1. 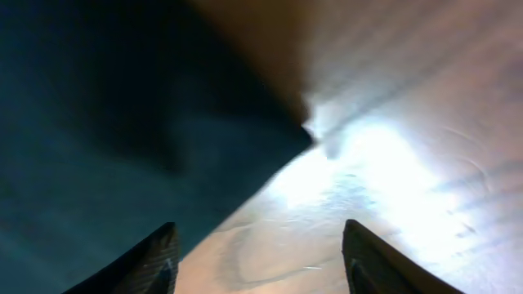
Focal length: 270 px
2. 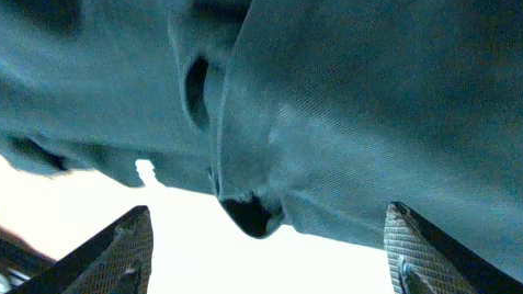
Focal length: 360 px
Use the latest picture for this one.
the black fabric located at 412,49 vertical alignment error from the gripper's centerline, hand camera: 4 cm up.
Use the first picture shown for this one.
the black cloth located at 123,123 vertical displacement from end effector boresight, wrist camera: 4 cm up.
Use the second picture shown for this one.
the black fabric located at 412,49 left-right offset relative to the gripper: 5 cm to the right.
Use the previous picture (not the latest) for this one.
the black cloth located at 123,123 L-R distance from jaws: 5 cm to the left.
